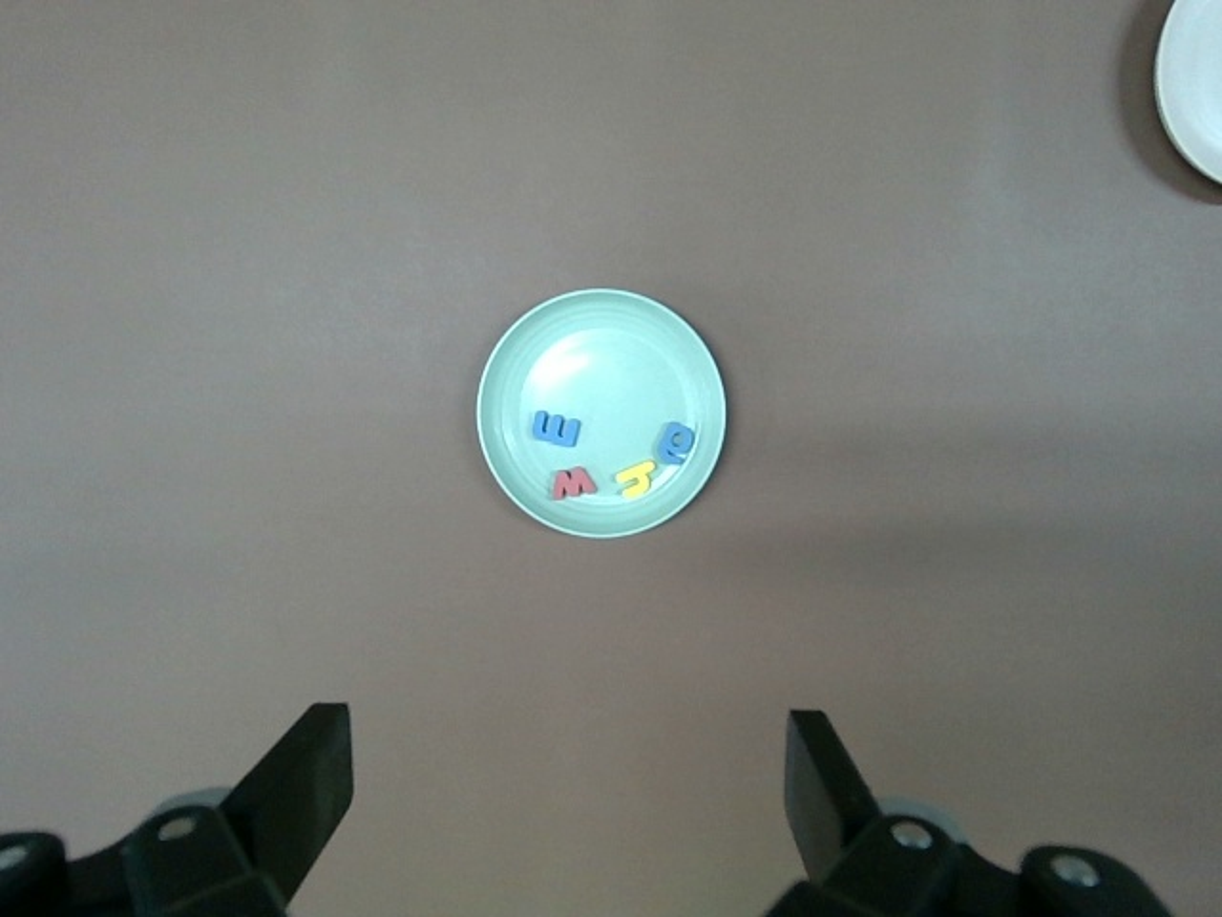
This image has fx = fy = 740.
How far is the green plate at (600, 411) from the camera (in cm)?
59.4
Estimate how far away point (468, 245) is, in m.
0.602
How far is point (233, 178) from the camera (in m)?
0.602
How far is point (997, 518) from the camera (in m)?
0.617
